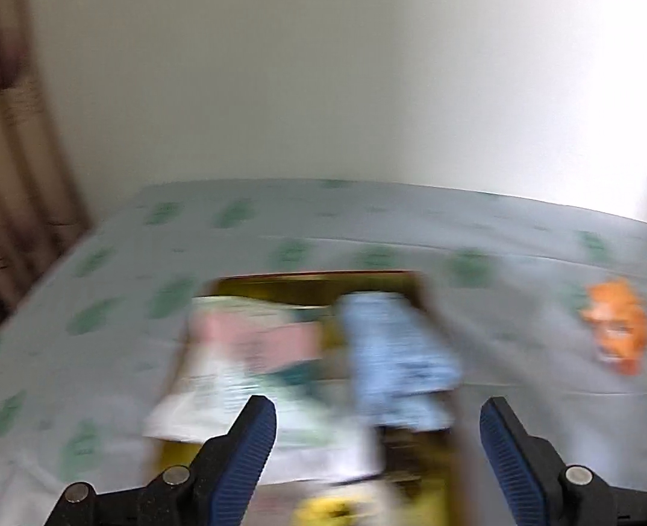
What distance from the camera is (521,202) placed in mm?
438

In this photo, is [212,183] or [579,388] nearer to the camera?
[579,388]

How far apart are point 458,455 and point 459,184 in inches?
14.29

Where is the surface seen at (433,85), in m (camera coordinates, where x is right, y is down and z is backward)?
(0.125, -0.217, -0.398)

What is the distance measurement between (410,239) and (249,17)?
0.358m

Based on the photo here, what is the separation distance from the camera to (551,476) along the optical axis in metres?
0.061

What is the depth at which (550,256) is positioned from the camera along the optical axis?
1.170 ft

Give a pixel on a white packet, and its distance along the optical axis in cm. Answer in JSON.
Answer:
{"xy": [226, 366], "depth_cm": 18.4}

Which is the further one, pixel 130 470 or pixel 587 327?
pixel 587 327

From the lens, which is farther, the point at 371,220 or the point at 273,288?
the point at 371,220

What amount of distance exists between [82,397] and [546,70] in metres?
0.590

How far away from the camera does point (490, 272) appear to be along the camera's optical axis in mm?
346

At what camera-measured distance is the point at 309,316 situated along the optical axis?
10.05 inches

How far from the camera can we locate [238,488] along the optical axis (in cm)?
7.5

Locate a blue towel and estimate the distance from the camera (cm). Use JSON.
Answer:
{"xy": [396, 359], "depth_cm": 19.5}

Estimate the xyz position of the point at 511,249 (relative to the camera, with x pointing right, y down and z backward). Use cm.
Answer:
(20.5, -1.8, -37.1)

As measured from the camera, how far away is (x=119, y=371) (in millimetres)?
290

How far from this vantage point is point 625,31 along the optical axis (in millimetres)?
261

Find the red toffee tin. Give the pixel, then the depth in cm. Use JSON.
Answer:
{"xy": [322, 279], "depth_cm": 29.5}

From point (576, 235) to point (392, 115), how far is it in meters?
0.278
